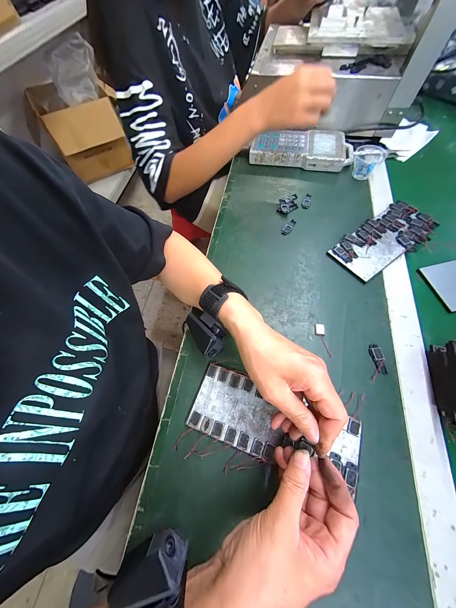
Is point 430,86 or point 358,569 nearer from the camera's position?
point 358,569

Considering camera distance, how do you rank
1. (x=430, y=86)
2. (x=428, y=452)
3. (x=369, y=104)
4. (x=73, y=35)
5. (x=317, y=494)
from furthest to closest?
(x=73, y=35) → (x=430, y=86) → (x=369, y=104) → (x=428, y=452) → (x=317, y=494)

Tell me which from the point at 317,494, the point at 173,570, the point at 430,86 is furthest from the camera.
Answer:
the point at 430,86

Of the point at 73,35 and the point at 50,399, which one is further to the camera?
the point at 73,35

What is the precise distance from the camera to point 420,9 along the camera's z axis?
592 mm

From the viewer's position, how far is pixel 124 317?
302 mm

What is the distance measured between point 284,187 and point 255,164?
96 mm

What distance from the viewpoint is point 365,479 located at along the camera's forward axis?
241 mm

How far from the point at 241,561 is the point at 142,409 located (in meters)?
0.262

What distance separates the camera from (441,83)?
548 millimetres

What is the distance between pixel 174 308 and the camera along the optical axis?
114.5 cm

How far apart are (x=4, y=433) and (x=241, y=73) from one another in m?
0.954

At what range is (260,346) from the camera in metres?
0.212

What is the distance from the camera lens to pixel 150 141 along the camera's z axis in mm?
451

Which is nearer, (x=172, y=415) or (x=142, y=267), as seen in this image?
(x=172, y=415)

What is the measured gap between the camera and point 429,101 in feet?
1.925

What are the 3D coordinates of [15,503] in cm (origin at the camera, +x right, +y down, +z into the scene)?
(-16.9, 15.8, 16.9)

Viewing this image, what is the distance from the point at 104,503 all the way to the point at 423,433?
1.522 feet

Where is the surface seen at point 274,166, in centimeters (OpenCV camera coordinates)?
(10.4, -31.1, 48.1)

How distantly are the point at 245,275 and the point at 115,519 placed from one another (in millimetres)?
451

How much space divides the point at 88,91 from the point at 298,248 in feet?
4.364

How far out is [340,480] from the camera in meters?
0.190

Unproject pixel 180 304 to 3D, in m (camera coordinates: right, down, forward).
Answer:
(-0.253, 0.005, 1.142)
